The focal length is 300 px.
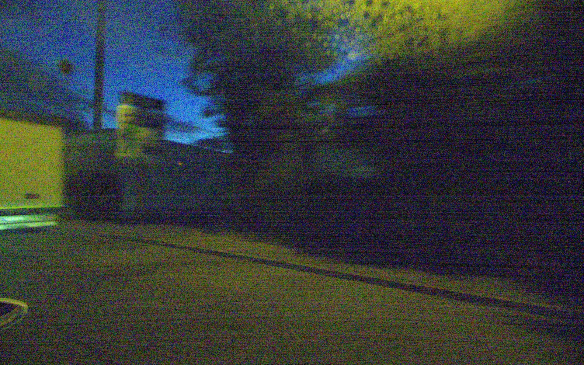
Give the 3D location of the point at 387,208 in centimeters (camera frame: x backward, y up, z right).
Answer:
(-683, -45, 218)

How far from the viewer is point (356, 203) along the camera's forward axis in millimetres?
7364

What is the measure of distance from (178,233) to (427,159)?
24.9 ft

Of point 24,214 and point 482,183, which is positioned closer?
point 482,183

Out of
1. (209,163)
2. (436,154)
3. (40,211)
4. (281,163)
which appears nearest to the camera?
(436,154)

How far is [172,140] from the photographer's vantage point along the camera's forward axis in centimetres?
1865

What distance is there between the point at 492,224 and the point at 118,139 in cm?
1340

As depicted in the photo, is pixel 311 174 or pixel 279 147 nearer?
pixel 311 174

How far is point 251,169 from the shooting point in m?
8.98

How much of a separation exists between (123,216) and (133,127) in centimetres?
538

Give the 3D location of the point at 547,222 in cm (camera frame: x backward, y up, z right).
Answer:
(-479, -53, 409)

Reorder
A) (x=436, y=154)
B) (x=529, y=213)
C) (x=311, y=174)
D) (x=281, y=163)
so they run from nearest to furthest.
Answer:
(x=529, y=213) → (x=436, y=154) → (x=311, y=174) → (x=281, y=163)

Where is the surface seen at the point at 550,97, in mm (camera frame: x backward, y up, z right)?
(-4989, 1458, 4313)

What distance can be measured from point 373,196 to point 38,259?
295 inches

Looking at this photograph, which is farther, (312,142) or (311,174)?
(312,142)

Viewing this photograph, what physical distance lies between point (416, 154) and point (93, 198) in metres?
14.6

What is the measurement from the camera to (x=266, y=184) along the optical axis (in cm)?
857

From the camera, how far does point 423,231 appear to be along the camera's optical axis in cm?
586

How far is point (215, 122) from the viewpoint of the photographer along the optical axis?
13.3m

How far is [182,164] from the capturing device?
63.8 feet

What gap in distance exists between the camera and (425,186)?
5806 mm

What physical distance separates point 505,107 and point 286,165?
17.1 feet

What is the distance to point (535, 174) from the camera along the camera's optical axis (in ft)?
16.6
